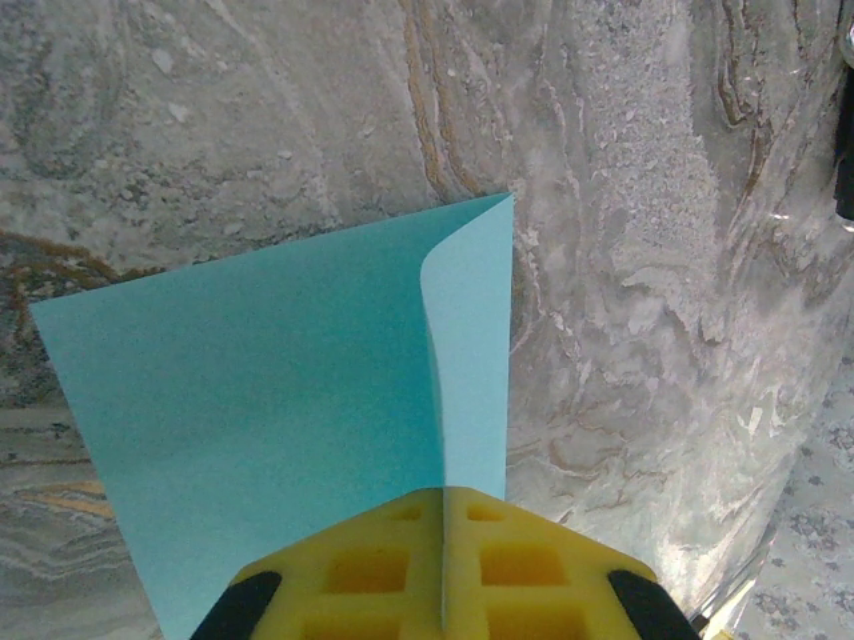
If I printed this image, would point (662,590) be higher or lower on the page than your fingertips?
lower

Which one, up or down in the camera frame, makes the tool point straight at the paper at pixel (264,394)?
up

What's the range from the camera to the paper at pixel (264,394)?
100 mm

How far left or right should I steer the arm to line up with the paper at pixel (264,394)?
left: 34 mm

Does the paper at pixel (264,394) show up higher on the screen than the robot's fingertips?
yes

